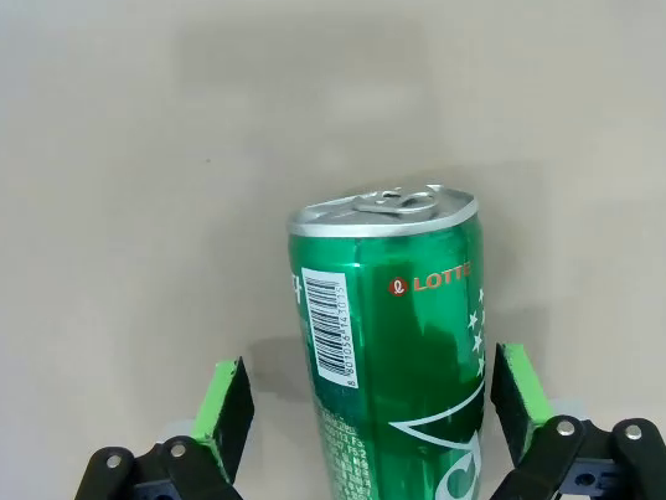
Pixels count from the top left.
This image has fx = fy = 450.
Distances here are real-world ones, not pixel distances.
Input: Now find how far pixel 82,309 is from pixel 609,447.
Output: 7 in
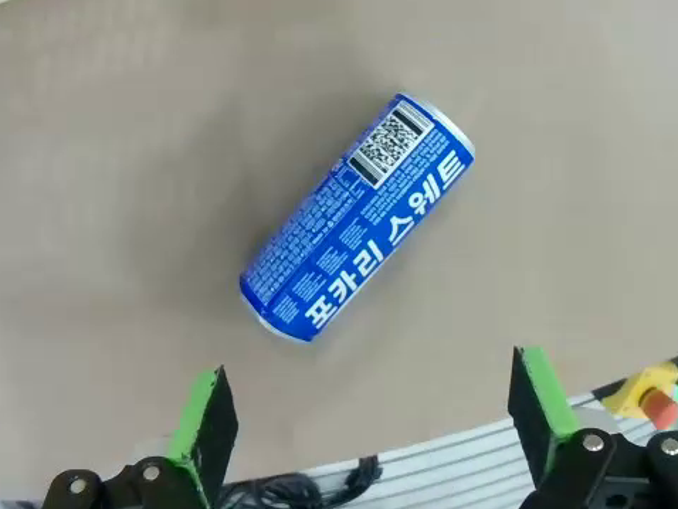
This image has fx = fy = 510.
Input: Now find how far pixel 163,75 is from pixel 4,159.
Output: 4 in
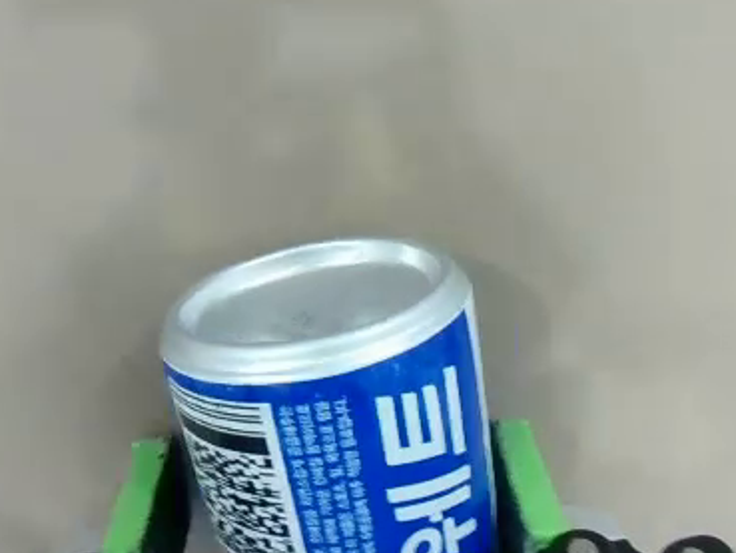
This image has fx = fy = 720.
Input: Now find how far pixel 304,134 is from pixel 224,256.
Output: 1 in
